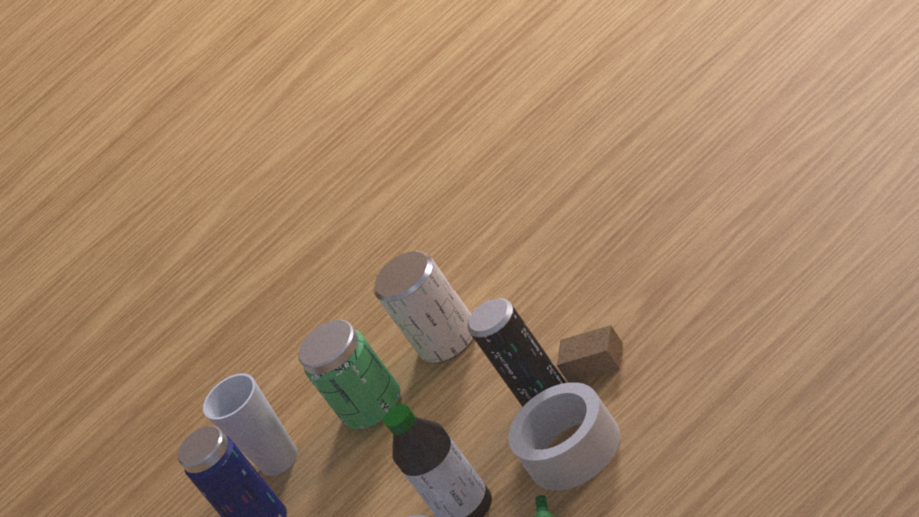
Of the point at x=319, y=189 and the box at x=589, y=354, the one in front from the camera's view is the box at x=589, y=354.
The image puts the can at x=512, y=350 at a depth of 3.1 meters.
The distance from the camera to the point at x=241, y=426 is 3.3 meters.
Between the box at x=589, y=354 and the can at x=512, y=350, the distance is 0.1 meters.
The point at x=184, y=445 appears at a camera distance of 3.2 meters.
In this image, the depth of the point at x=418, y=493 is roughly 3.1 meters.
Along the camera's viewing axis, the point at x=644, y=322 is 3.2 meters out.
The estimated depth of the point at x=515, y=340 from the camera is 3.1 meters.
